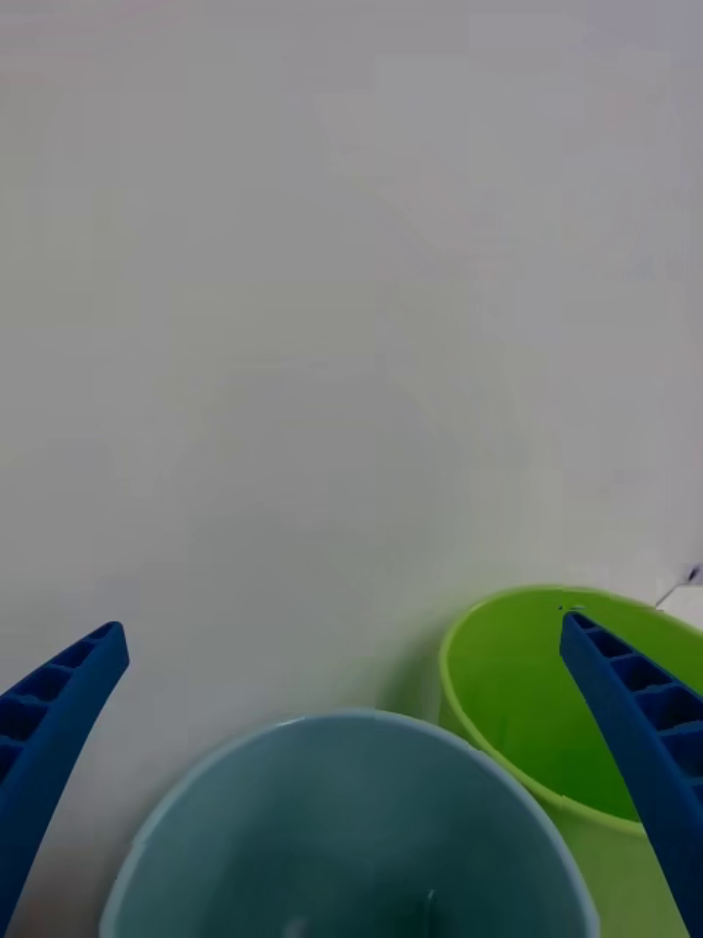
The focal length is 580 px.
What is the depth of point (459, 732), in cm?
27.3
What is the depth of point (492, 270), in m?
0.276
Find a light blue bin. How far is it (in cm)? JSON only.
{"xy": [336, 822], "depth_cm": 28.0}
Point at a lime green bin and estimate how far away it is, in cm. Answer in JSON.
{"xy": [513, 691], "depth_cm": 37.3}
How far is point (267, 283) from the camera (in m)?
0.199
